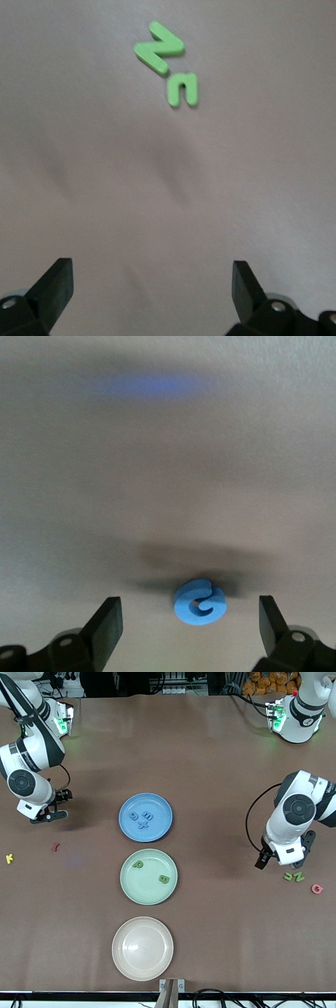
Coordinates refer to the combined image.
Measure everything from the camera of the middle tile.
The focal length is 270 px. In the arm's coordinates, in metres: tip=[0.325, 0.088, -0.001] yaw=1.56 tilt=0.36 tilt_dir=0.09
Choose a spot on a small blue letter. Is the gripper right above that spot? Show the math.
Small blue letter: pixel (199, 602)
Going straight down, the gripper lands at: (190, 602)
Offset right in the image ≈ 0.005 m
Offset up in the image ≈ -0.002 m
Image right, in the arm's axes = (cos(yaw), sin(yaw)) = (cos(1.56), sin(1.56)) = (0.011, 1.000)
Image up, in the arm's axes = (-sin(yaw), cos(yaw)) = (-1.000, 0.011)
Move = offset right × image right + offset up × image up = 0.005 × (0.011, 1.000) + (-0.002) × (-1.000, 0.011) = (0.002, 0.005) m
Target = tip + move = (0.325, 0.088) + (0.002, 0.005) = (0.327, 0.093) m
Distance to move = √(0.002² + 0.005²) = 0.005 m
Lined up (within 0.02 m)? 0.005 < 0.02, so yes
